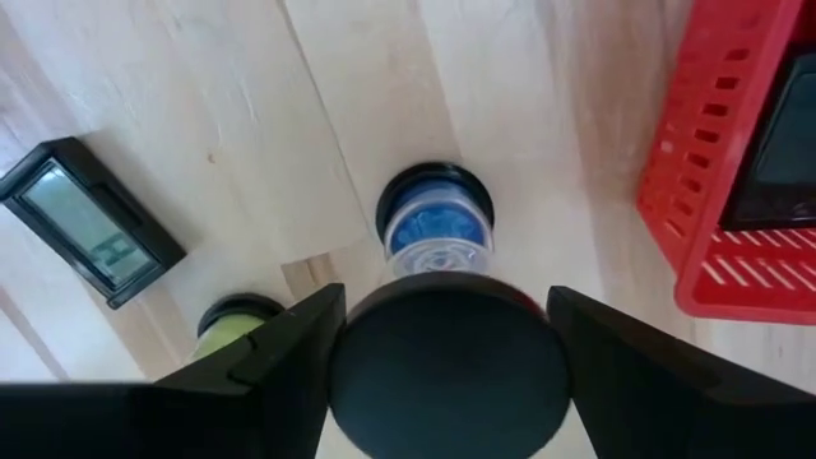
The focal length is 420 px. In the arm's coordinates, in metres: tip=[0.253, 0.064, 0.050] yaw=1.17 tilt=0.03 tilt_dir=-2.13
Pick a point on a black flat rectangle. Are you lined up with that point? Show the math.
Black flat rectangle: at (783, 128)
Going straight down, the gripper lands at: (440, 224)
Gap right in the picture: about 0.102 m
Gap up in the picture: about 0.042 m
Picture right, in the arm's axes = (cos(yaw), sin(yaw)) = (cos(1.17), sin(1.17)) = (0.390, 0.921)
Picture up, in the arm's axes = (-sin(yaw), cos(yaw)) = (-0.921, 0.390)
Move = gap right * picture right + gap up * picture up = 0.102 * (0.390, 0.921) + 0.042 * (-0.921, 0.390) = (0.001, 0.110) m
New position = tip + move = (0.253, 0.064) + (0.001, 0.110) = (0.254, 0.174) m
Distance to move = sqrt(0.001^2 + 0.110^2) = 0.110 m
Lined up (within 0.02 m)? 0.110 >= 0.02, so no
